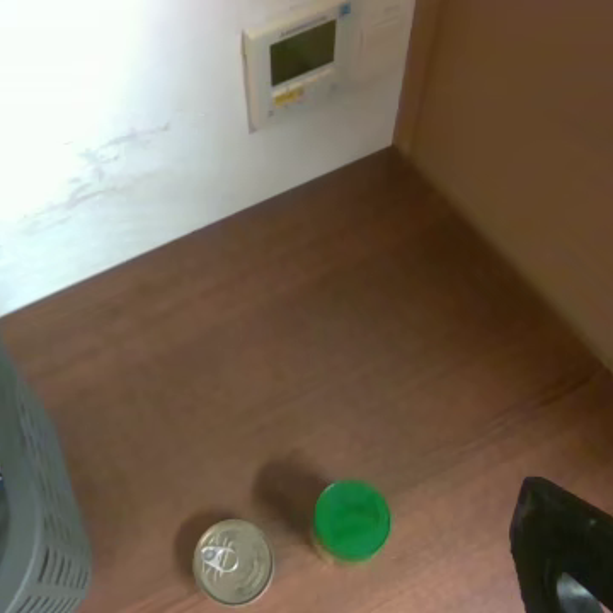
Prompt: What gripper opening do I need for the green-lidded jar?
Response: 6.5 centimetres

